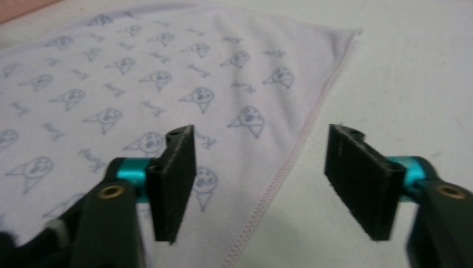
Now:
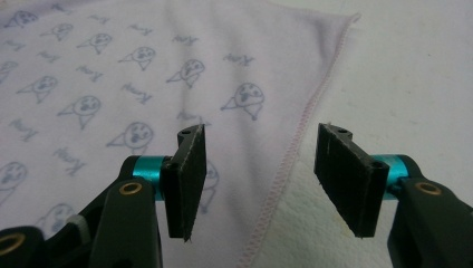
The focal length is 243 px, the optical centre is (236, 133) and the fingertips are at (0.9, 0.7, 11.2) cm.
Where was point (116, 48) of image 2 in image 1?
[178, 43]
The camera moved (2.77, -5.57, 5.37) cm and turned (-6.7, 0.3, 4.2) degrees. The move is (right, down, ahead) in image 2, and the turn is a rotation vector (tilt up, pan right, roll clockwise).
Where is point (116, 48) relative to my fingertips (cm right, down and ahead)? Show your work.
In image 1: (178, 43)
Lens distortion: small
Without the rotation = (178, 43) rotated by (6.7, -0.3, -4.2) degrees = (166, 14)
Parallax in x = 166 - 116 = 50 px
Pixels from centre = 166 - 236 = -70 px
Depth = (focal length * move right - pixels from centre * move ahead) / parallax = (243 * 2.77 - (-70) * 5.37) / 50 = (673.11 - (-375.9)) / 50 = 1049.01 / 50 = 21.0 cm
Right of the camera = (x - centre x) * depth / focal length = (116 - 236) * 21.0 / 243 = -10.4 cm
Down from the camera = (y - centre y) * depth / focal length = (48 - 133) * 21.0 / 243 = -7.3 cm
From the fingertips = (right, down, depth) - fingertips = (-10.4, -7.3, 21.0) - (0.9, 0.7, 11.2) = (-11.3, -8.0, 9.8) cm
If I closed now, would that point be between the fingertips? no
